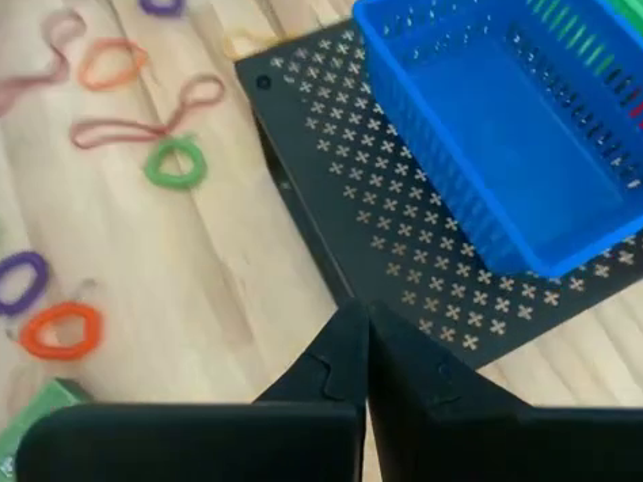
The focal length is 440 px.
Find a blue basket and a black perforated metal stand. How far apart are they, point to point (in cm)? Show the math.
Blue basket: pixel (569, 143), depth ≈ 24.4 cm
Black perforated metal stand: pixel (396, 258), depth ≈ 22.4 cm
Difference in the image plane ≈ 11.8 cm
Depth difference = 24.4 − 22.4 = 2.0 cm
Straight-line distance = √(difference in the image plane² + depth difference²) = √(11.8² + 2.0²) = 12.0 cm
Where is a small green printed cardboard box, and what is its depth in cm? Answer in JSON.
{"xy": [63, 394], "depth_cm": 30.2}
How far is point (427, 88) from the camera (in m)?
0.25
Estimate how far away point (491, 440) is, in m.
0.04
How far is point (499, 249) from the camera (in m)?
0.19
